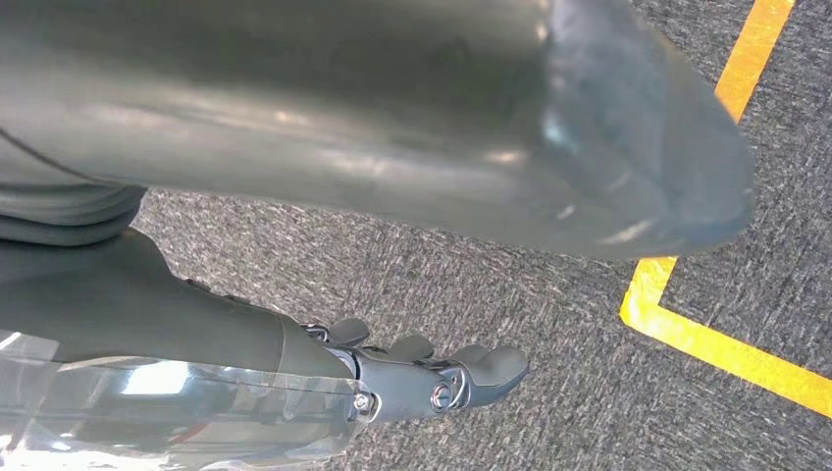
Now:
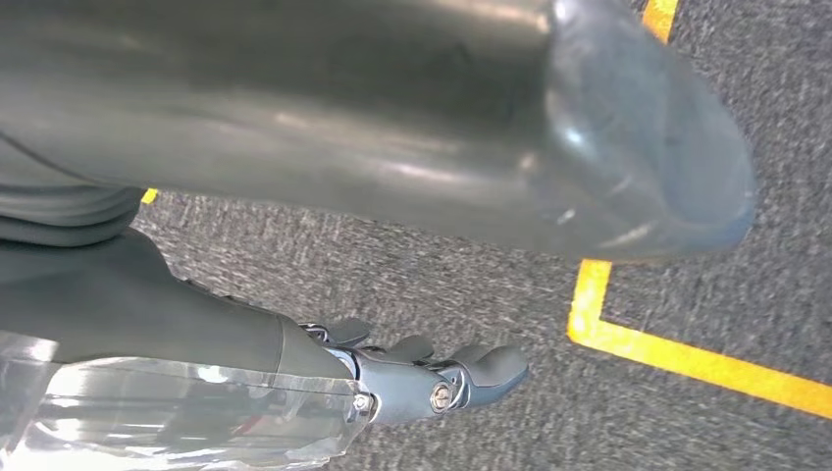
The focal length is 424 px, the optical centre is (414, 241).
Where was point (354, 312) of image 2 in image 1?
[399, 260]
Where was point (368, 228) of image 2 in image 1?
hidden
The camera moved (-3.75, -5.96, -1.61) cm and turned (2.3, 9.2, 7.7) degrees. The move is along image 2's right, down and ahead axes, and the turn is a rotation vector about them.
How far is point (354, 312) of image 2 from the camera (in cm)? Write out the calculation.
In image 1: (399, 260)
Lens distortion: small
With the camera's turn undone = (399, 260) rotated by (-2.3, -9.2, -7.7) degrees = (334, 284)
Disparity in y = 284 - 312 = -28 px
Pixels from centre = 284 - 241 = 43 px
Depth = (focal length · move down - pixels from centre · move ahead) / disparity = (424 · (-5.96) - 43 · (-1.61)) / (-28) = (-2527.04 - (-69.23)) / (-28) = -2457.81 / (-28) = 87.8 cm
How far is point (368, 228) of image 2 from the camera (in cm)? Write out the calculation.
In image 1: hidden, so can't triangulate
Depth by eye ≈ 87.0 cm
